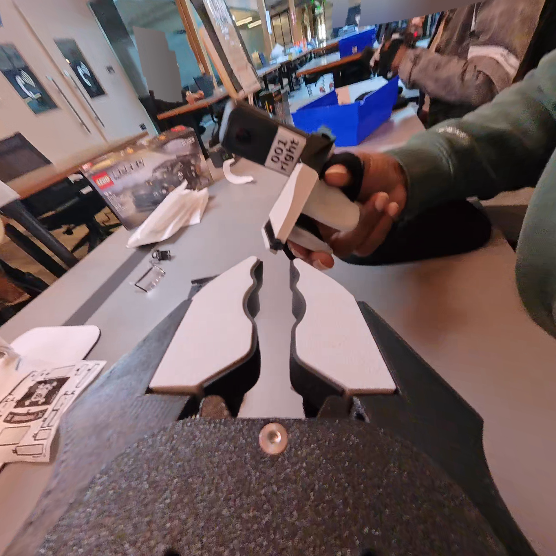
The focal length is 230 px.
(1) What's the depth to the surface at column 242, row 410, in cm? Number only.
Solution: 21.0
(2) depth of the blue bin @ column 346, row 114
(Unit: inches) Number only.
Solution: 23.1
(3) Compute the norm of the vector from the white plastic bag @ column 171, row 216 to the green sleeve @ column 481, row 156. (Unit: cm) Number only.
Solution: 51.6
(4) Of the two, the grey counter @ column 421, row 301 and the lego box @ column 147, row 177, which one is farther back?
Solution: lego box
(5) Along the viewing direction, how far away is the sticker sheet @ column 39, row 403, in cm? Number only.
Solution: 25.4
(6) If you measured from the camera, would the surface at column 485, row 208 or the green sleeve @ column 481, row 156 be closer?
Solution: green sleeve @ column 481, row 156
